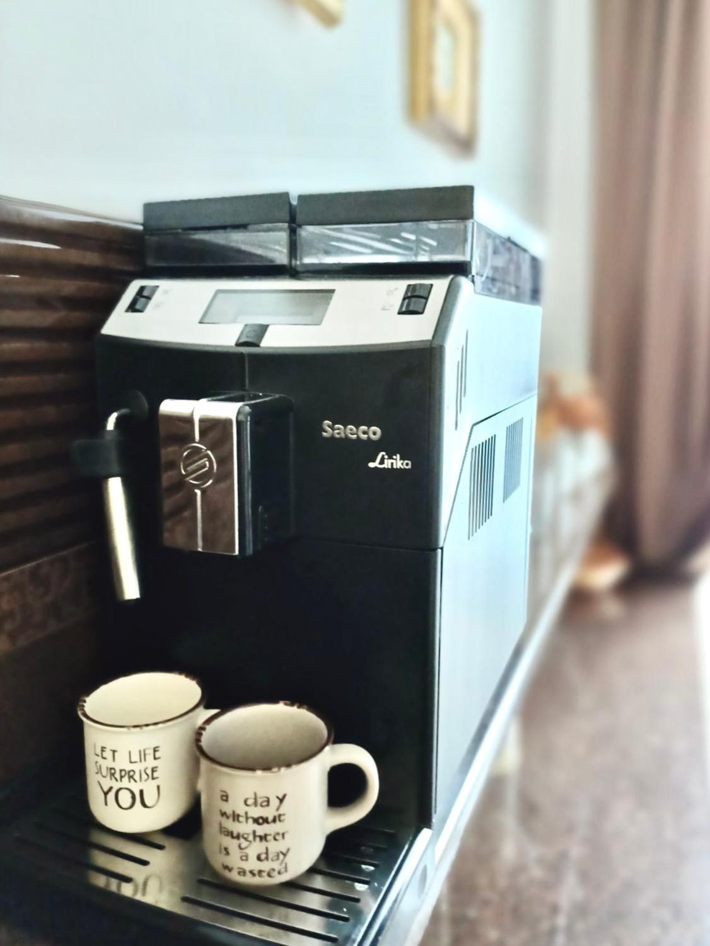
how wide is the white ceramic mug near (273, 790), more than 70 mm? Write 1 for yes and 0 for no. 1
I'm wondering how far the black plastic lid near (387, 206) is from the machine control panel near (279, 311). Use a full sentence. The distance of the machine control panel near (279, 311) from the black plastic lid near (387, 206) is about 91 mm.
Let me know the length of the machine control panel near (279, 311). Use a full sentence. The object referred to as the machine control panel near (279, 311) is roughly 194 mm long.
